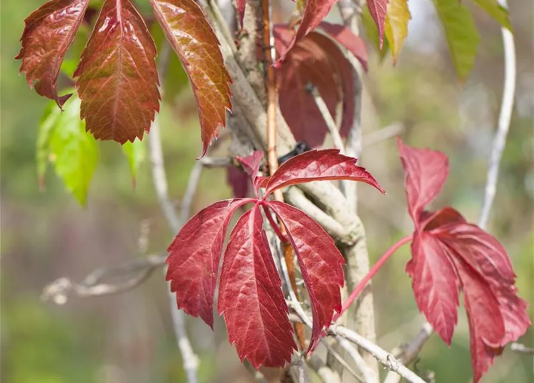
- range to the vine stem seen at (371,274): 43.2 cm.
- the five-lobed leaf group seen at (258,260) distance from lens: 36.2 cm.
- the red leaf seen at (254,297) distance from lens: 36.1 cm.
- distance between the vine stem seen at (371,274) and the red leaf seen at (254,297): 9.7 cm.
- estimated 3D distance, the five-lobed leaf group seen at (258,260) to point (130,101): 9.8 cm.
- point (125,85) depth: 35.4 cm.
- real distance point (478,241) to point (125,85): 21.9 cm.
